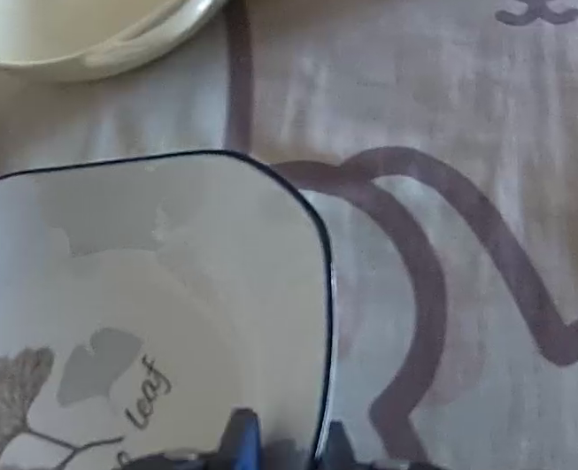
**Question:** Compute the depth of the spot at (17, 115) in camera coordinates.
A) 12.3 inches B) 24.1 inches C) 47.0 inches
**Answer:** A) 12.3 inches

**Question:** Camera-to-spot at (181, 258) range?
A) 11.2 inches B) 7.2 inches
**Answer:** B) 7.2 inches

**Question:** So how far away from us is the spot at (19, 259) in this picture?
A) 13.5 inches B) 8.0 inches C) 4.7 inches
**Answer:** B) 8.0 inches

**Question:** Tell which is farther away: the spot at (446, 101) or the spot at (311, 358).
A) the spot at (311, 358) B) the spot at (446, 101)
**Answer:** B) the spot at (446, 101)

